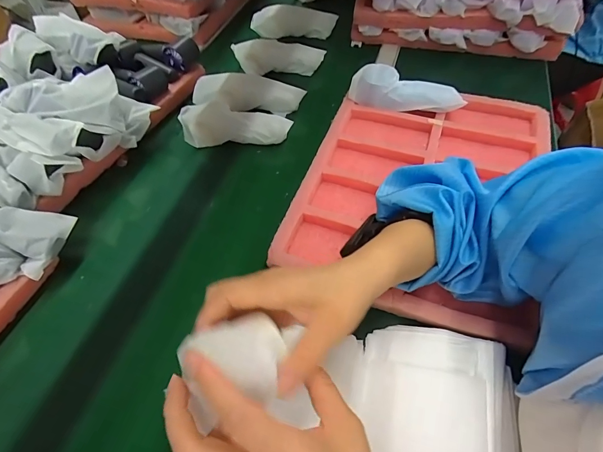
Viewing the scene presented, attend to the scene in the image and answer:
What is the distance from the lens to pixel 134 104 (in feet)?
1.976

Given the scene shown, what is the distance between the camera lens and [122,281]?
48.4cm

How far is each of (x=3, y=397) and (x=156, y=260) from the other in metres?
0.233

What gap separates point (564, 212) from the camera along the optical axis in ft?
0.874

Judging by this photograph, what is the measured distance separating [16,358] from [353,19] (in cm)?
84.2

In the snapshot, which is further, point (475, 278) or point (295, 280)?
point (475, 278)

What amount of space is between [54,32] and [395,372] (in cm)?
83.5

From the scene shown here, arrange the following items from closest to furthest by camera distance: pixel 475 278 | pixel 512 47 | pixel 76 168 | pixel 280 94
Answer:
1. pixel 475 278
2. pixel 76 168
3. pixel 280 94
4. pixel 512 47

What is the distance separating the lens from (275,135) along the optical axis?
608 millimetres

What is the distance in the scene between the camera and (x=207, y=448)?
19.7 cm

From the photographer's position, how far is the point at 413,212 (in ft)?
1.197

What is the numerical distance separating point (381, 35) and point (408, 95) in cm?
26.1

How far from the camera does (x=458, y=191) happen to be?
358 mm

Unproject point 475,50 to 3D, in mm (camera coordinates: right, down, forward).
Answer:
(373, -376, 754)

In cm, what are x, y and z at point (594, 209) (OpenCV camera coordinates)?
(20.2, -1.1, 24.4)

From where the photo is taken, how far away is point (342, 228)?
0.480 metres

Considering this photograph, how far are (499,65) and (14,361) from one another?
3.284ft

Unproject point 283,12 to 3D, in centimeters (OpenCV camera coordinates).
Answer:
(-4.0, -48.8, 80.4)

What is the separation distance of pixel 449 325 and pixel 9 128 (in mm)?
663

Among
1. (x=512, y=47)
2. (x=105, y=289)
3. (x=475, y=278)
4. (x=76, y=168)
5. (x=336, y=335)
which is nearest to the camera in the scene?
(x=336, y=335)

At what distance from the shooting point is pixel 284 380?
0.221 m

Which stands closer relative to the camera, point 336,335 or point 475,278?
point 336,335

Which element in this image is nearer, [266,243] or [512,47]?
[266,243]
